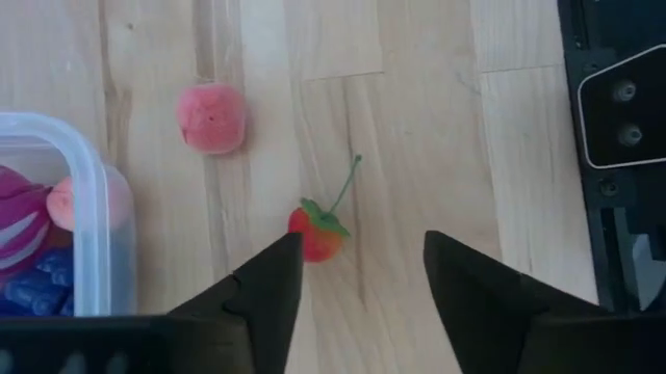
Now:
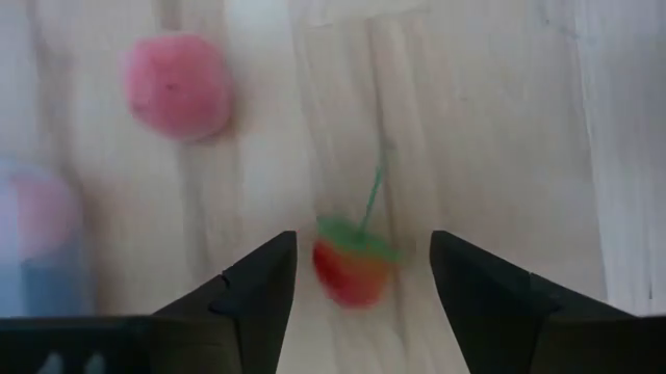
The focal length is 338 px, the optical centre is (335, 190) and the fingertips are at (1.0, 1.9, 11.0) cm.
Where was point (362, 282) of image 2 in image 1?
[326, 246]
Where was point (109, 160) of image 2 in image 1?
[154, 164]
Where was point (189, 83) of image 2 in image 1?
[223, 116]
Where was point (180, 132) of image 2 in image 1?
[215, 148]
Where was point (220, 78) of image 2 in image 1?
[241, 113]
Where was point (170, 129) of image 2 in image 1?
[209, 145]
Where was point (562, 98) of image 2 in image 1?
[471, 134]
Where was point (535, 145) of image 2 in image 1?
[453, 164]
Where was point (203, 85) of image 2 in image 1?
[231, 118]
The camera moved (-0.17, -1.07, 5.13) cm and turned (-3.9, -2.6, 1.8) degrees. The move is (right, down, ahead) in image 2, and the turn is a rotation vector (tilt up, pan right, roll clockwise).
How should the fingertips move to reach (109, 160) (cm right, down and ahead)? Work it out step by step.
Same point in image 1: (154, 164)
Lens distortion: small
Corrected for the turn = (154, 164) rotated by (3.9, 2.6, -1.8) degrees = (171, 147)
Disparity in x = 171 − 109 = 62 px
Pixels from centre = 171 − 335 = -164 px
Depth = (focal length × move right − pixels from centre × move ahead) ÷ disparity = (338 × (-0.17) − (-164) × 5.13) ÷ 62 = (-57.46 − (-841.32)) ÷ 62 = 783.86 ÷ 62 = 12.6 cm
Right of the camera = (x − centre x) × depth ÷ focal length = (109 − 335) × 12.6 ÷ 338 = -8.4 cm
Down from the camera = (y − centre y) × depth ÷ focal length = (160 − 190) × 12.6 ÷ 338 = -1.1 cm
Offset = (right, down, depth) − fingertips = (-8.4, -1.1, 12.6) − (1.0, 1.9, 11.0) = (-9.4, -3.0, 1.6) cm
If I closed now, would that point be between the fingertips? no
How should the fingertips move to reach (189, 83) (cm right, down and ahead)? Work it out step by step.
Same point in image 1: (223, 116)
Lens distortion: small
Corrected for the turn = (223, 116) rotated by (3.9, 2.6, -1.8) degrees = (235, 96)
Disparity in x = 235 − 189 = 46 px
Pixels from centre = 235 − 335 = -100 px
Depth = (focal length × move right − pixels from centre × move ahead) ÷ disparity = (338 × (-0.17) − (-100) × 5.13) ÷ 46 = (-57.46 − (-513)) ÷ 46 = 455.54 ÷ 46 = 9.9 cm
Right of the camera = (x − centre x) × depth ÷ focal length = (189 − 335) × 9.9 ÷ 338 = -4.3 cm
Down from the camera = (y − centre y) × depth ÷ focal length = (83 − 190) × 9.9 ÷ 338 = -3.1 cm
Offset = (right, down, depth) − fingertips = (-4.3, -3.1, 9.9) − (1.0, 1.9, 11.0) = (-5.3, -5.0, -1.1) cm
If I closed now, would that point be between the fingertips? no
